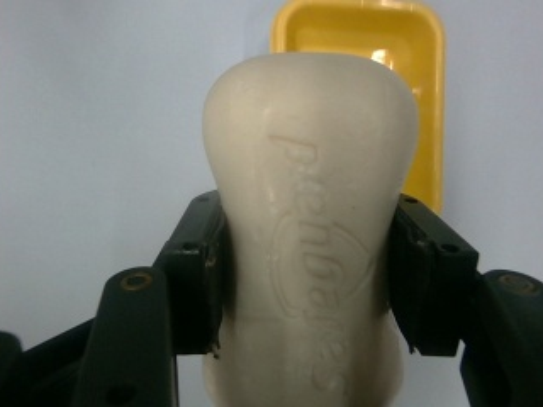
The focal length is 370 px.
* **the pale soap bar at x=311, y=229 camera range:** 69 millimetres
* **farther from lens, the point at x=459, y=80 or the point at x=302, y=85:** the point at x=459, y=80
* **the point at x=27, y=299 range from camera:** 213 millimetres
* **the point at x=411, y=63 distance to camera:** 214 millimetres
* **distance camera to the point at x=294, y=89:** 68 millimetres
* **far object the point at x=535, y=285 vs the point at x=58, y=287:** the point at x=58, y=287
